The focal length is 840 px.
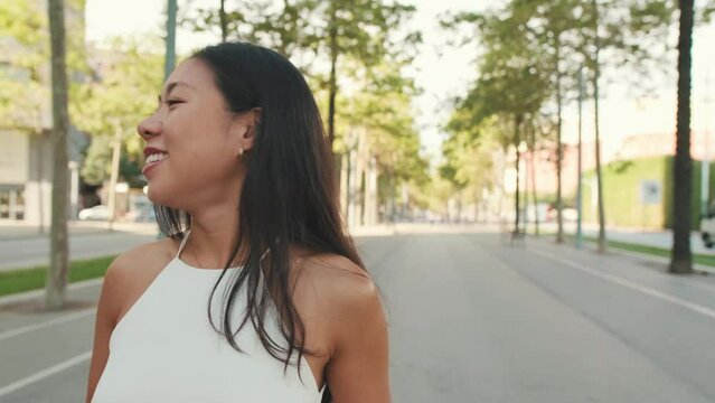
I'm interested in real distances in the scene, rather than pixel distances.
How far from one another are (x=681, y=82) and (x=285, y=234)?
2191 centimetres

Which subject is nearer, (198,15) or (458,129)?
(198,15)

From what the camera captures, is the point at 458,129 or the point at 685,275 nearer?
the point at 685,275

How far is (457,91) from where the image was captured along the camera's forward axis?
112 feet

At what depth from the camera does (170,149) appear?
143 centimetres

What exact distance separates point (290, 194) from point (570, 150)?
40.8 meters

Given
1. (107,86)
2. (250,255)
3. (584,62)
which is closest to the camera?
(250,255)

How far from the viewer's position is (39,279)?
16641 mm

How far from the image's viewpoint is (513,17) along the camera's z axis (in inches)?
1028

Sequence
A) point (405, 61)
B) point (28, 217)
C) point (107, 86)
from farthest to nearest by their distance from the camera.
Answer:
point (28, 217) → point (107, 86) → point (405, 61)

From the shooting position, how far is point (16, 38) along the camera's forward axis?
98.0 feet

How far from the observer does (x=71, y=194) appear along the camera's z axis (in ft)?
201

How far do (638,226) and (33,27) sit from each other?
46733mm

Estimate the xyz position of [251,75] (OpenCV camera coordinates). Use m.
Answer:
(-0.19, -0.22, 1.49)

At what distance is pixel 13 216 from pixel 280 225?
62.0 metres

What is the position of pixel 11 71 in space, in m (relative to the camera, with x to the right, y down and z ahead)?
(-15.55, -5.86, 37.91)

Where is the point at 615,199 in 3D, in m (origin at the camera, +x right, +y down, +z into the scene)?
(20.47, -0.13, 66.75)

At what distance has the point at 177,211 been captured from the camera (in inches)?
71.6

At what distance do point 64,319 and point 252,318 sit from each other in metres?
10.9

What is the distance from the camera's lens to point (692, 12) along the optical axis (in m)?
21.4

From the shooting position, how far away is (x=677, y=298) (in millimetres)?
15500

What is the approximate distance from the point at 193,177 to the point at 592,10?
27.2 m

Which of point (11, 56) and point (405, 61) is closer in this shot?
point (405, 61)
